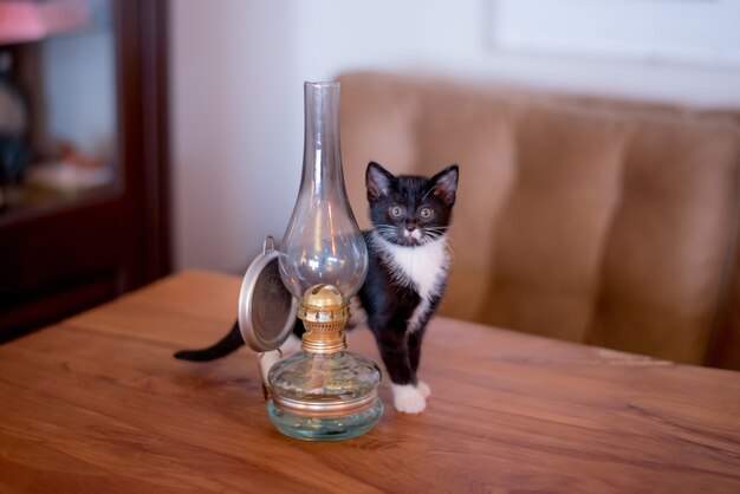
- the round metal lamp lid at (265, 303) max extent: 10 centimetres
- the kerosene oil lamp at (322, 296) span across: 11 centimetres
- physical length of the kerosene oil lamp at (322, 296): 32 centimetres
